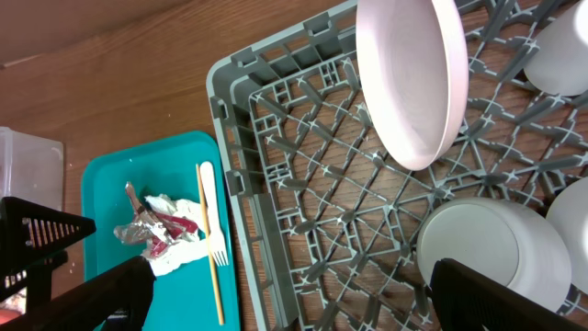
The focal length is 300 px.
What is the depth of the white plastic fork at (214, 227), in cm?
45.6
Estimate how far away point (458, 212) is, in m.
0.270
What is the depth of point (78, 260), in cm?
55.2
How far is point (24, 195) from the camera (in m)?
0.507
